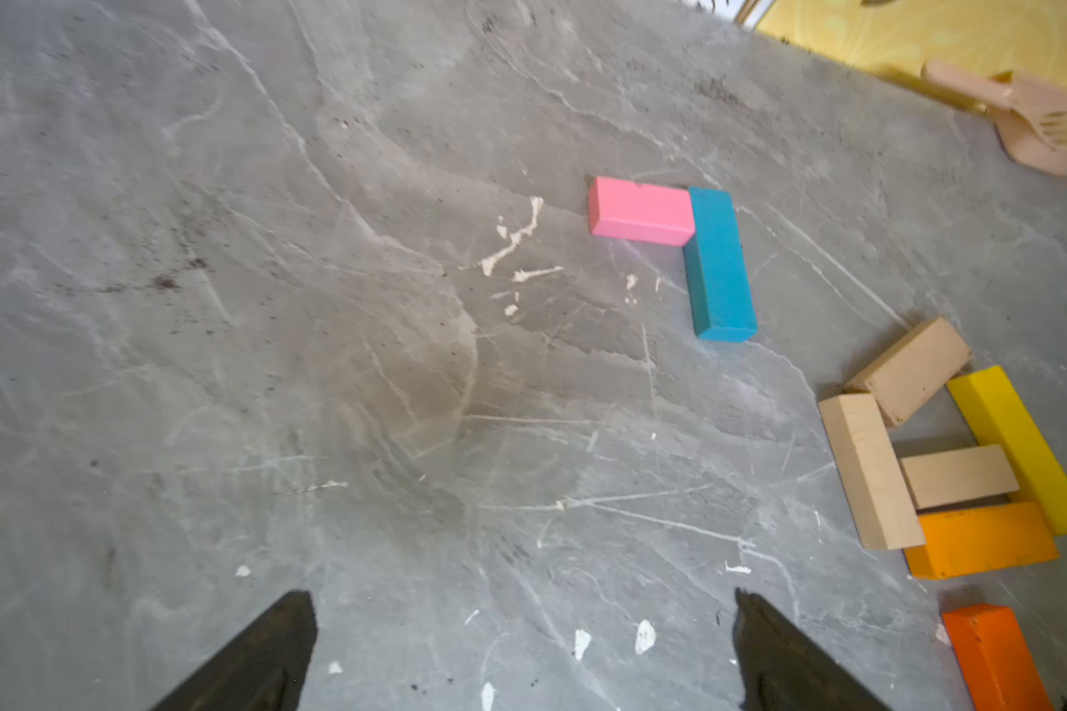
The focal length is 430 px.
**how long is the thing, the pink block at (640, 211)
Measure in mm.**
64mm

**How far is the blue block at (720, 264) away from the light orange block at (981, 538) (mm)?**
190mm

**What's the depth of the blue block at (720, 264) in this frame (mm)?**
248mm

